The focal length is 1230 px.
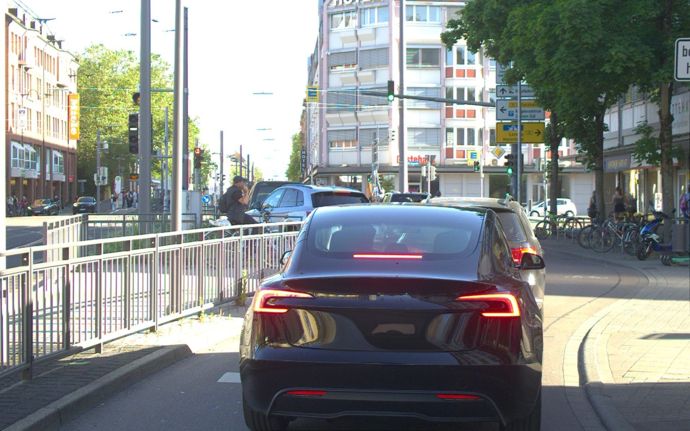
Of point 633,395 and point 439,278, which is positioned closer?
point 439,278

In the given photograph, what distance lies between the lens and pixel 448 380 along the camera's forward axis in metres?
6.72

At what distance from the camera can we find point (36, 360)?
8900mm

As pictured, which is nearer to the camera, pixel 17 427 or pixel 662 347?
pixel 17 427

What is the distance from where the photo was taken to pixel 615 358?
11320mm

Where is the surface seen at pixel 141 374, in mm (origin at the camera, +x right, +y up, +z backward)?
(-1568, -1265, -9601)

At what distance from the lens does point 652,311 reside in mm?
15889

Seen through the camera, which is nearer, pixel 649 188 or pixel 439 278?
pixel 439 278

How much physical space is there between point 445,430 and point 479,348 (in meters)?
1.25

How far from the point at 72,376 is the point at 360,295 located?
3.30 m

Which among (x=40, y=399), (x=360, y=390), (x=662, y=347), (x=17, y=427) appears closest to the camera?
(x=360, y=390)

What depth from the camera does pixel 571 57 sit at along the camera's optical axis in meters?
27.8

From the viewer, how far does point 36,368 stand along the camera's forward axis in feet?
29.1

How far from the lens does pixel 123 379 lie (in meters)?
9.22

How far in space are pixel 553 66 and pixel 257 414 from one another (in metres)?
23.7

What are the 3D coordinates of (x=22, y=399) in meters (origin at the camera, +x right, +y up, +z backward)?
(-2.16, -1.26, -8.28)

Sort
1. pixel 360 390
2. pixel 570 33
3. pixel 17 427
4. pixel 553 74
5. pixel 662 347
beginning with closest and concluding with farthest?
pixel 360 390, pixel 17 427, pixel 662 347, pixel 570 33, pixel 553 74

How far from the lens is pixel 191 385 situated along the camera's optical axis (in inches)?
379

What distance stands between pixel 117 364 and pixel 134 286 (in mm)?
1085

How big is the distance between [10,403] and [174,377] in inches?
82.5

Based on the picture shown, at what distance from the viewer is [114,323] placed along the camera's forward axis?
10.4 metres

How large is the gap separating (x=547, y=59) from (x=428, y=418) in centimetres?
2842

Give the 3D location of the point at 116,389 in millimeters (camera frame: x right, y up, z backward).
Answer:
(-1627, -1277, -8862)
